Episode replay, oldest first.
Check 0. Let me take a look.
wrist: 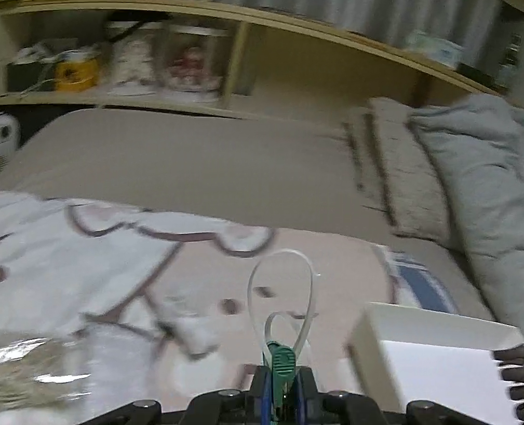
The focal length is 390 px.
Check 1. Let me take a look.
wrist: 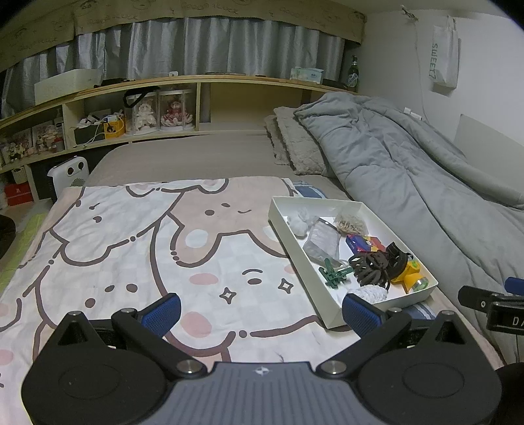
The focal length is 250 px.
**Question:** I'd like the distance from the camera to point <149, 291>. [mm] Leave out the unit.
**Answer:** 360

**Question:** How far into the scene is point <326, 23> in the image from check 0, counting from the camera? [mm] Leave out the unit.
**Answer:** 1155

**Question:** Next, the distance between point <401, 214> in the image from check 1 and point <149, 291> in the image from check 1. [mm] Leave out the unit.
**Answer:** 587

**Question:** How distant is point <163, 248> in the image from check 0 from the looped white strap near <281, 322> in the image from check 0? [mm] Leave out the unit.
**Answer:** 176

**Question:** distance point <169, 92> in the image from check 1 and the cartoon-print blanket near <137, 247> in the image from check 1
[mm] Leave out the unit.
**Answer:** 901

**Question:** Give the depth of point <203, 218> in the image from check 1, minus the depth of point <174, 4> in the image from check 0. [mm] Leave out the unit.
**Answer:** -293

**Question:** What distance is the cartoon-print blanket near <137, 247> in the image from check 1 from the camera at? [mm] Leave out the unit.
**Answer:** 437

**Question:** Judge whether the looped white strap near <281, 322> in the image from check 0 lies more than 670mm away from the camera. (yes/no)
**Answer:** no

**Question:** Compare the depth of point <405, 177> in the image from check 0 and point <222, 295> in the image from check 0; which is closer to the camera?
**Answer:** point <222, 295> in the image from check 0

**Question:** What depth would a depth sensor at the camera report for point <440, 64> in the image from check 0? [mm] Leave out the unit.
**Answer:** 977

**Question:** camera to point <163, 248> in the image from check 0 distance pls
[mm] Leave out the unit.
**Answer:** 479

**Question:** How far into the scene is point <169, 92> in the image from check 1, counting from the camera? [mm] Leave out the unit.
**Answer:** 948

